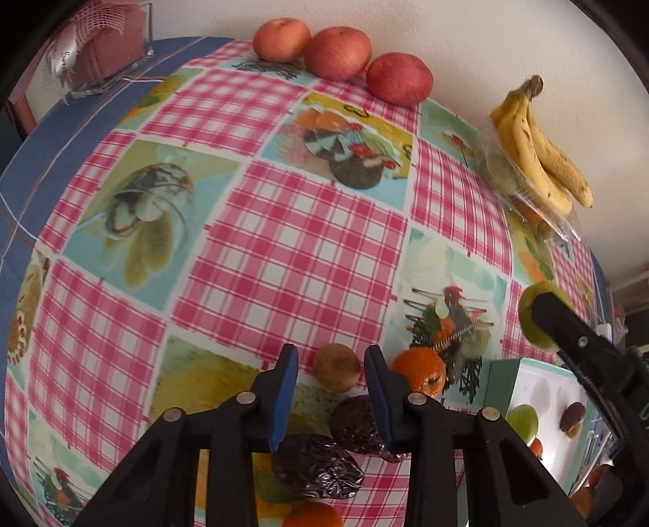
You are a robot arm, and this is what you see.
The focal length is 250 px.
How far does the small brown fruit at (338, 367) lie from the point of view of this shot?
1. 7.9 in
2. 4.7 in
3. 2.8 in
2.
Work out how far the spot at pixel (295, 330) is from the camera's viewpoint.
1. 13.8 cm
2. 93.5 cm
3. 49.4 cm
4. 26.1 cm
1.
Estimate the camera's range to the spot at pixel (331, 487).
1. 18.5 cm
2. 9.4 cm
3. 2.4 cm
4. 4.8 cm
2.
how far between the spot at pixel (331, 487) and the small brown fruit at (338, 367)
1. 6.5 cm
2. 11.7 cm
1.
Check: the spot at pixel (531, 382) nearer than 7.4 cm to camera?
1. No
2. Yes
1.
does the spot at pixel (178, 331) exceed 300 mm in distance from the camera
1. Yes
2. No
2.
